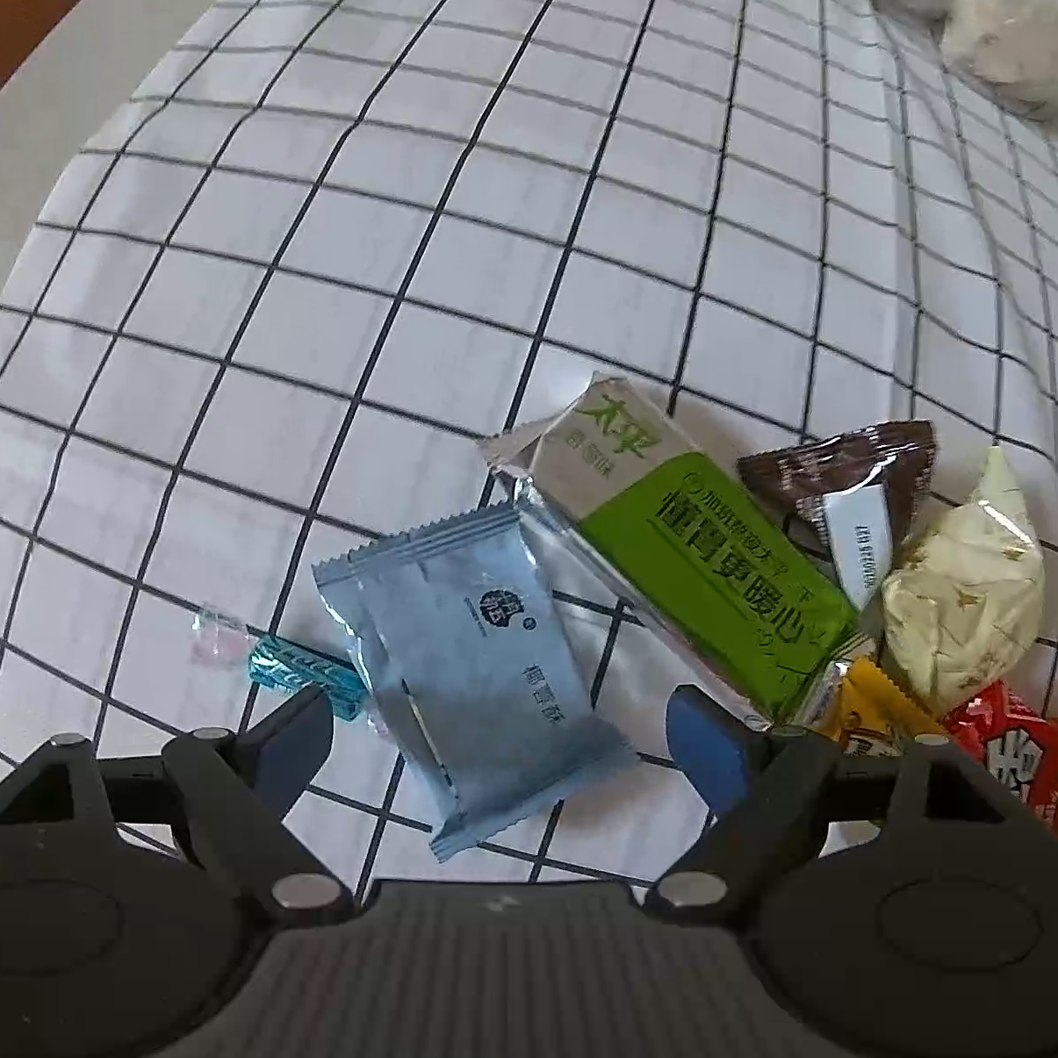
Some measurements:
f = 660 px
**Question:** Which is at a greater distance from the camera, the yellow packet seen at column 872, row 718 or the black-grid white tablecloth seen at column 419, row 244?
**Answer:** the black-grid white tablecloth

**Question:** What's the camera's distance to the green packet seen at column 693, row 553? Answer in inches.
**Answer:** 6.8 in

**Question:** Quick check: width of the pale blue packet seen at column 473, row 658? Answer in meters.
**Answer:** 0.053 m

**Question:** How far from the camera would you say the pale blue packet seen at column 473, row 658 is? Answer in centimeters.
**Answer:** 16.6 cm

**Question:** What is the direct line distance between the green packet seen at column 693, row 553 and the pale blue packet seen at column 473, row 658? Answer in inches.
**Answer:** 2.5 in

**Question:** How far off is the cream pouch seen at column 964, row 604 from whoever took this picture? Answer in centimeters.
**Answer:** 14.5 cm

